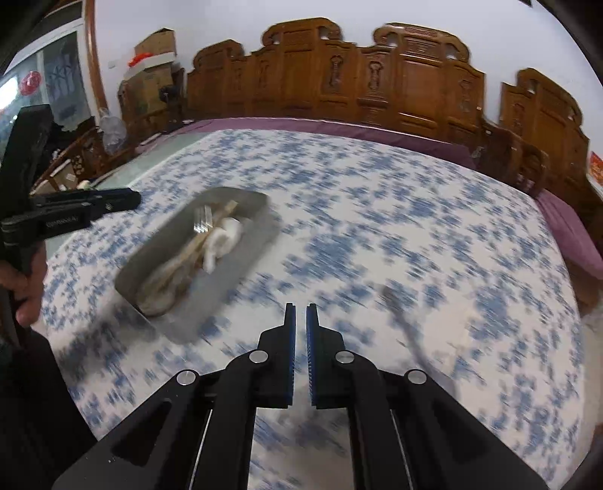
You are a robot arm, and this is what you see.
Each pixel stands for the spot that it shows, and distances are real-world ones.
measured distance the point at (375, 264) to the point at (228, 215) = 21 cm
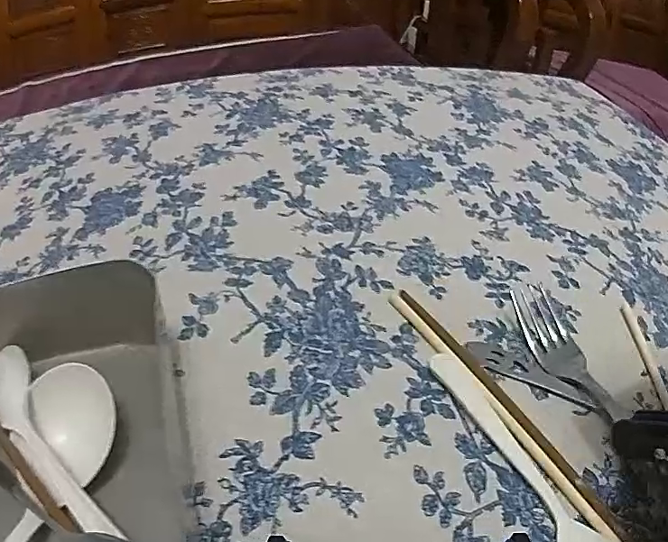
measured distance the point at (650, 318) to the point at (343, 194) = 23 cm
